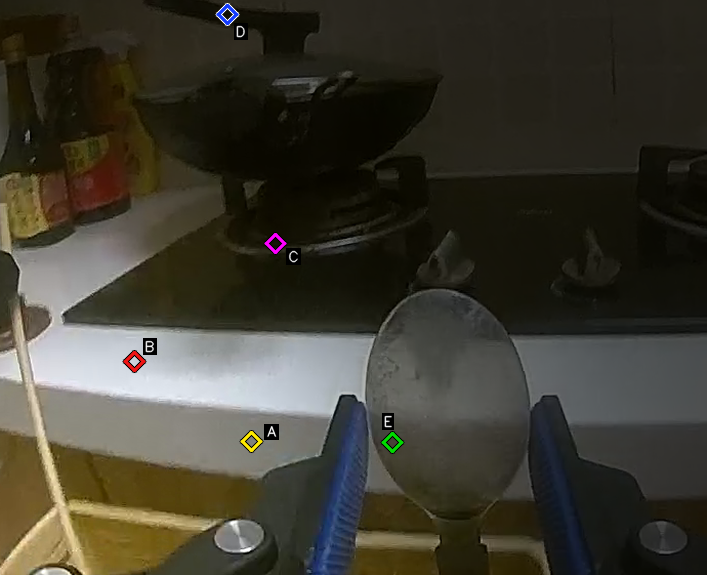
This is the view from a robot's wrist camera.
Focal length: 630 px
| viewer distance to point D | 55 centimetres |
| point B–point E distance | 33 centimetres |
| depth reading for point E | 12 centimetres |
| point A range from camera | 34 centimetres |
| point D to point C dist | 22 centimetres |
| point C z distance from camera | 58 centimetres |
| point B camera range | 41 centimetres |
